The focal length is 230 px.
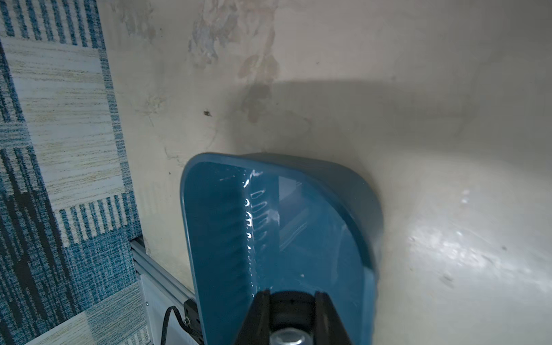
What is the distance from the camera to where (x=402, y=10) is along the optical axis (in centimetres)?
12.6

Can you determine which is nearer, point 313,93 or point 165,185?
point 313,93

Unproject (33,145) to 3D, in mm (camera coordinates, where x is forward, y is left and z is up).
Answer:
(393, 385, 40)

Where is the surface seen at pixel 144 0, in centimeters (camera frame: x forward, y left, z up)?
(28.6, 15.6, 19.0)

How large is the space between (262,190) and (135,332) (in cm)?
60.6

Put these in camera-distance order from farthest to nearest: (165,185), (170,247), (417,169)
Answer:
(170,247), (165,185), (417,169)

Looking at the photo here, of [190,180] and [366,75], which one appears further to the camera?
[190,180]

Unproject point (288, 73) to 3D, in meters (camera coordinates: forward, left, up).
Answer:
(0.182, -0.010, 0.073)

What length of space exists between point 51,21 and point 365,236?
535 mm

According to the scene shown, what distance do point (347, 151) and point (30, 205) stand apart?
51.8 cm

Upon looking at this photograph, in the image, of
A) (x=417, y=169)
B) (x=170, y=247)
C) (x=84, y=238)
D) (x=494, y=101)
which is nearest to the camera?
(x=494, y=101)

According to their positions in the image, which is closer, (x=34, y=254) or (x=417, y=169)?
(x=417, y=169)

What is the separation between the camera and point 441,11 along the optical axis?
0.378ft

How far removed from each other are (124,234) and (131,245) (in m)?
0.03

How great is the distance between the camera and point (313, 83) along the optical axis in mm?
170

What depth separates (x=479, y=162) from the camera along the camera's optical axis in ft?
0.39

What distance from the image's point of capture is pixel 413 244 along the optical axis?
5.82 inches

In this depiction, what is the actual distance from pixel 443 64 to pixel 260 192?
6.69 inches

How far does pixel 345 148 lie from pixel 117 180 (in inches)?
19.64

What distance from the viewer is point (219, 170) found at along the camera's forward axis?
8.48 inches

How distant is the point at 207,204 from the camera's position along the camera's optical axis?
8.40 inches

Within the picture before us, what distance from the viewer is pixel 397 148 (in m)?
0.14

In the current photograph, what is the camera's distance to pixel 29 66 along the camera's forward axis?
37.3cm
